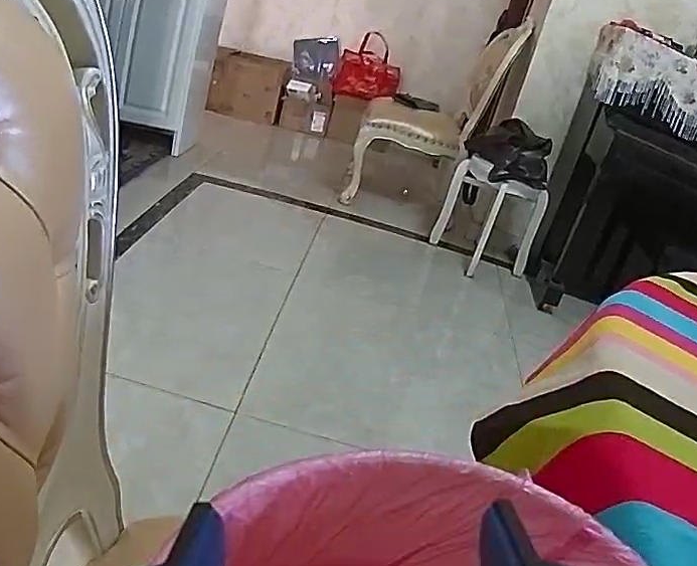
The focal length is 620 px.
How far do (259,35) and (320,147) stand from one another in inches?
39.57

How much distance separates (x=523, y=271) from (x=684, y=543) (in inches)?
97.55

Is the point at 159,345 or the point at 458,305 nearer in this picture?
the point at 159,345

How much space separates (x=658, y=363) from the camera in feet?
1.731

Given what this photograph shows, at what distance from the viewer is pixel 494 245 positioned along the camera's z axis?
275.1cm

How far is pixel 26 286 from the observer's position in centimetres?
30.3

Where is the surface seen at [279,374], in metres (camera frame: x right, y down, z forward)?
(-0.187, 0.245, 1.652)

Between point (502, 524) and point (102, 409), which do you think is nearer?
point (502, 524)

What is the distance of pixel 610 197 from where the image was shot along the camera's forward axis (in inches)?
90.72

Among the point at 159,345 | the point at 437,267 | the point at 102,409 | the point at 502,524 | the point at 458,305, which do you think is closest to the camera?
the point at 502,524

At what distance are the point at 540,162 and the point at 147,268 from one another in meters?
1.563

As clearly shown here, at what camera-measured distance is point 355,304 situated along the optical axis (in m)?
2.103

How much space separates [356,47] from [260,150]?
1.095 meters

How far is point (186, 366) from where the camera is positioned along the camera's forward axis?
1577mm

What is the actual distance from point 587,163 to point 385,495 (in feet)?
7.660

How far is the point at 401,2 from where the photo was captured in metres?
3.746

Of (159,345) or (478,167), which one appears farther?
(478,167)

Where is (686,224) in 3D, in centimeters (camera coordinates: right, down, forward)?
(139.3, -27.9, 229.8)

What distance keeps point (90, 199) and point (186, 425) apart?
102.3 cm

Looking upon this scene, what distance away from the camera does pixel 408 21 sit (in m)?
3.789

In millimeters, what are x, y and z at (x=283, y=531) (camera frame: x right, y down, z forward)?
(-29, 107, 253)

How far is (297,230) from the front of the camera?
2.537 meters

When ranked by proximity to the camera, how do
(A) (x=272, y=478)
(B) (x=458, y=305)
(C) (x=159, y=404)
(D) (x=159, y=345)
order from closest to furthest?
(A) (x=272, y=478), (C) (x=159, y=404), (D) (x=159, y=345), (B) (x=458, y=305)
